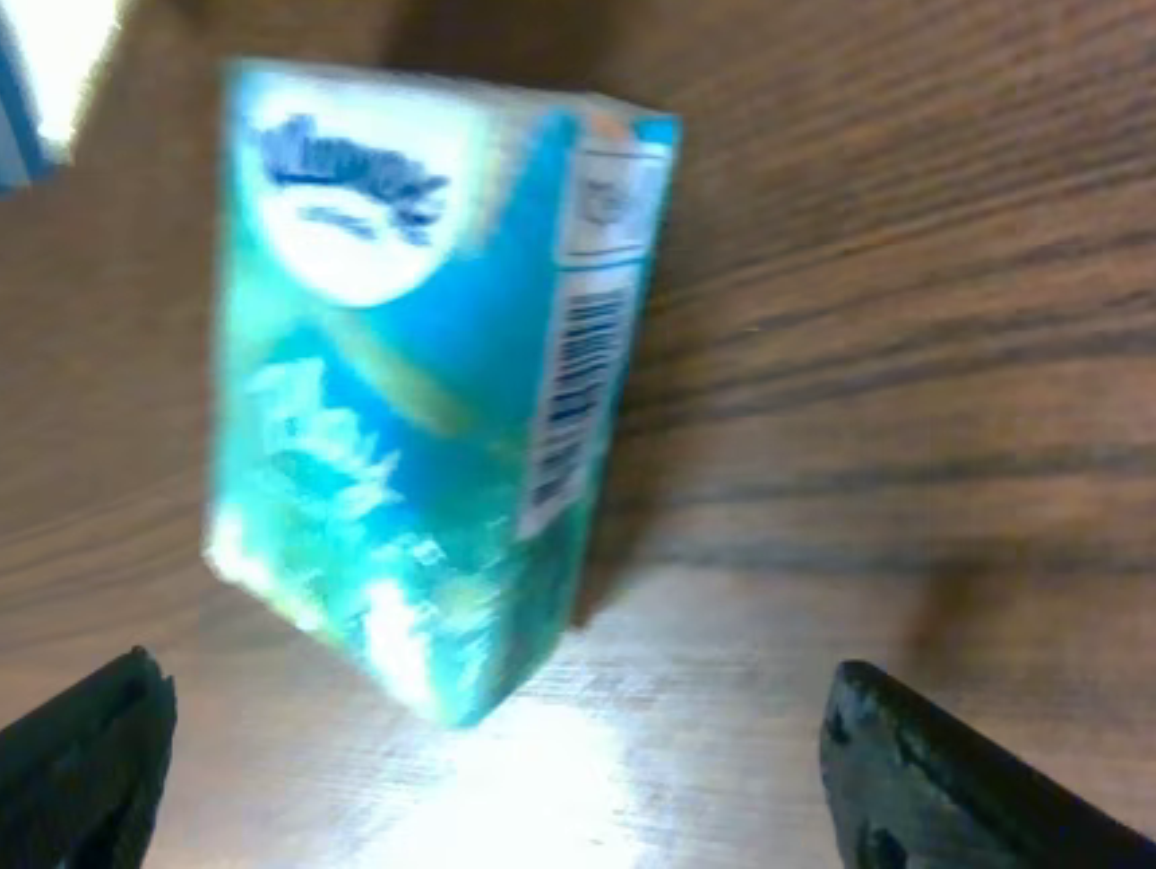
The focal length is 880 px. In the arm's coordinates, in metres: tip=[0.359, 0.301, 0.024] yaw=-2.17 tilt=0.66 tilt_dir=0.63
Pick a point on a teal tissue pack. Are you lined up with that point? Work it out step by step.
Teal tissue pack: pixel (442, 205)
Where the gripper would land if it went straight down: (635, 593)
Error right in the image: about -0.009 m
Error up in the image: about 0.053 m
Image right, in the arm's axes = (cos(yaw), sin(yaw)) = (cos(-2.17), sin(-2.17)) = (-0.564, -0.826)
Image up, in the arm's axes = (-sin(yaw), cos(yaw)) = (0.826, -0.564)
Move = error right * image right + error up * image up = -0.009 * (-0.564, -0.826) + 0.053 * (0.826, -0.564) = (0.049, -0.022) m
Goal = tip + move = (0.359, 0.301) + (0.049, -0.022) = (0.408, 0.279) m
Length of the move = sqrt(0.049^2 + (-0.022)^2) = 0.054 m
Lined up (within 0.02 m)? 0.054 >= 0.02, so no
